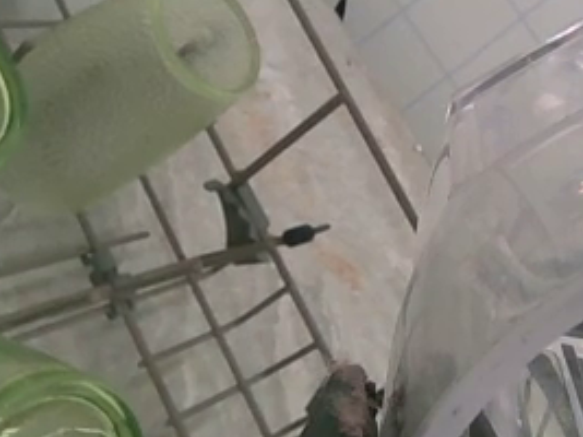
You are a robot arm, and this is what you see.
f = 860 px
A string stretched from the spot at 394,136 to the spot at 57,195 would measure 0.371 metres.
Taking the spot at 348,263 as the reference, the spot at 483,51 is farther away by 0.160 metres.
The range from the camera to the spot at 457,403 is 0.079 metres.
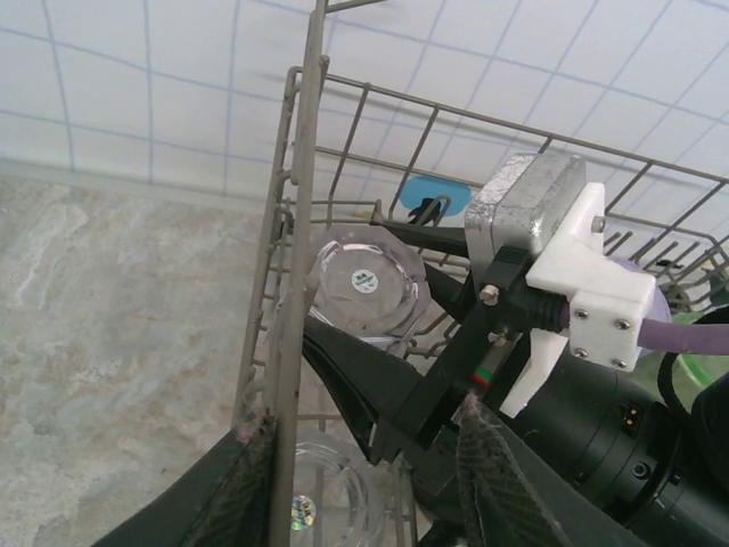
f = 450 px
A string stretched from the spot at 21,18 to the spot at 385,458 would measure 0.422 metres.
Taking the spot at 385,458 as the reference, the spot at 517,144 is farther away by 0.289 metres.
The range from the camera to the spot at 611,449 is 0.155 metres.
